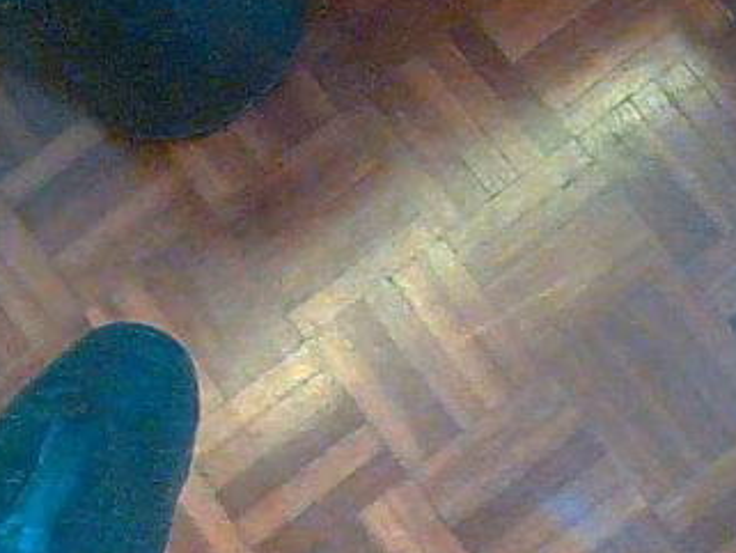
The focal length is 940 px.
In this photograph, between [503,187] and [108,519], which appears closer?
[108,519]

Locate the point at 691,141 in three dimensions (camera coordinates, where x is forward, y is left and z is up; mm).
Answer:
(673, -237, 100)

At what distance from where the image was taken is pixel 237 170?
2.344 feet

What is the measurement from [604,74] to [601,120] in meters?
0.036

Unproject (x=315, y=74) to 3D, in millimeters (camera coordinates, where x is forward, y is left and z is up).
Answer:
(721, 41, 153)

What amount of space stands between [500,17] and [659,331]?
0.266 metres

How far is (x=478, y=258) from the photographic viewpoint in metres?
0.676

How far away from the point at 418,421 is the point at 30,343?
11.73 inches

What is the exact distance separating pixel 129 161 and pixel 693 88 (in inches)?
16.89

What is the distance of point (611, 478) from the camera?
2.082 ft

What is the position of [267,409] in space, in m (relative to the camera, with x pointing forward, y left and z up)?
(0.676, 0.074, -0.098)

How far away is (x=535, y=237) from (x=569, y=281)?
0.134 feet

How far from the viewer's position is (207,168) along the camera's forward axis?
0.718 metres

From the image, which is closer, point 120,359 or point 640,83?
point 120,359

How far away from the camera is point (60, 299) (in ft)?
2.340

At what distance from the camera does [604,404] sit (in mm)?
645

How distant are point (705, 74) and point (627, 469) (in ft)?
0.976

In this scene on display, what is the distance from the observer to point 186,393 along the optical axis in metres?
0.099

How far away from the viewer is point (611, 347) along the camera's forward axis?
2.138 ft

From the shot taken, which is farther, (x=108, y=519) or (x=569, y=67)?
(x=569, y=67)

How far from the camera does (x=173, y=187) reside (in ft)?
2.359
